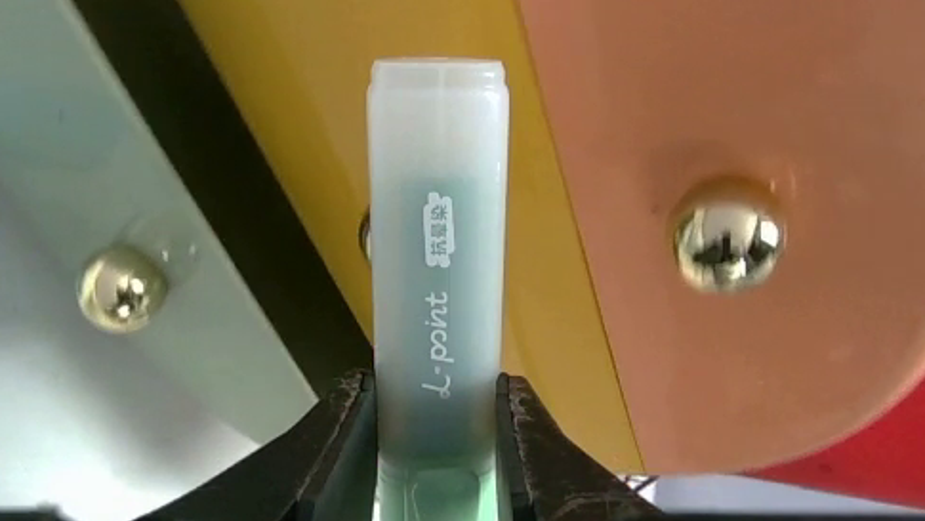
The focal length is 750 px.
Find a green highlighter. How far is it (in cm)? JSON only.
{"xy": [437, 109], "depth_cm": 11.1}
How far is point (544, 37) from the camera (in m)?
0.136
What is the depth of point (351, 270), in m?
0.210
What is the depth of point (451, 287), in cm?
12.3
